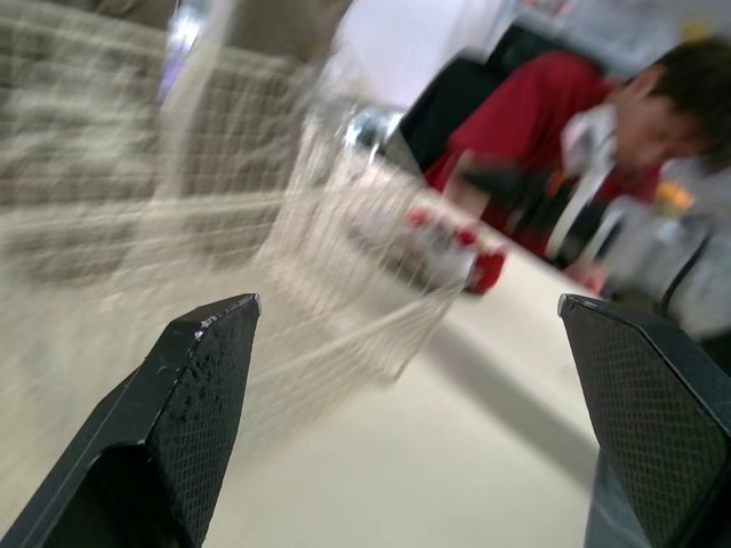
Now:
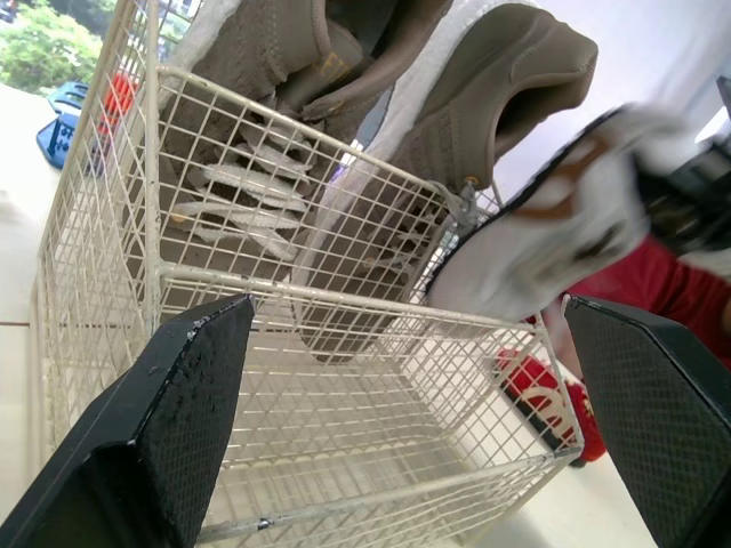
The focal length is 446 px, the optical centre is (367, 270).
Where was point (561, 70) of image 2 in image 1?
out of view
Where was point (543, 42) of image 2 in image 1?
out of view
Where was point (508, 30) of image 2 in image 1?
out of view
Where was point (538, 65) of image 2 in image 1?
out of view
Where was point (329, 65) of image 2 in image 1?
out of view
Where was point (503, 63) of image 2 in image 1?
out of view
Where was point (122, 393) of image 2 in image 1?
on the gripper
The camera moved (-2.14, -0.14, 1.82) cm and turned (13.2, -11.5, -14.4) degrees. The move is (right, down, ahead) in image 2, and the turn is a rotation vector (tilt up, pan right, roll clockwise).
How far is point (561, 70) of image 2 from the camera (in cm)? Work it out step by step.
Same point in image 1: out of view, so can't triangulate
Depth by eye ~ 22.6 cm
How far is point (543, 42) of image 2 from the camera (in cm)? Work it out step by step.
Same point in image 1: out of view, so can't triangulate
Depth by eye ~ 23.0 cm
